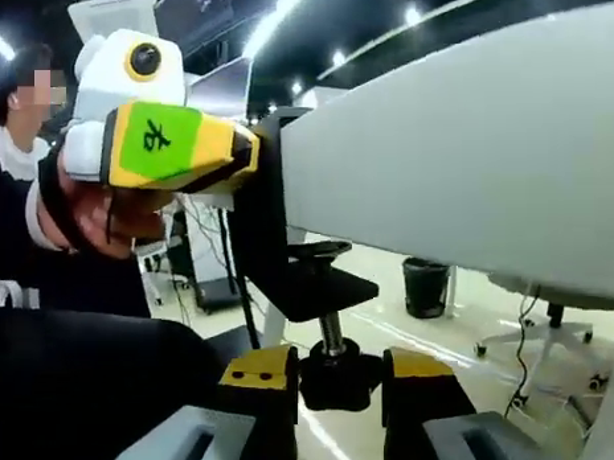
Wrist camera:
How far is it from the spot at pixel x=516, y=386 over to the spot at pixel x=387, y=292, in feet? Answer in a sentence. It comes to 3.7 ft.
Is the spot at pixel x=387, y=292 less than 3 ft from the camera? True or false? false
Q: distance between the spot at pixel x=491, y=288 and the spot at pixel x=556, y=350, in feet? Answer in a sentence. I get 2.7 ft.
please estimate depth for the spot at pixel x=117, y=150
Give it in feet. Answer in a sentence. It's 0.2 ft away.
Guess how far the spot at pixel x=491, y=288 is from the lens. Give it in feet. Answer in a sentence. The spot at pixel x=491, y=288 sits about 5.0 ft away.
dist the spot at pixel x=117, y=150 to the spot at pixel x=406, y=283, in feet? Tell me briefly. Roughly 4.8 ft in a straight line.
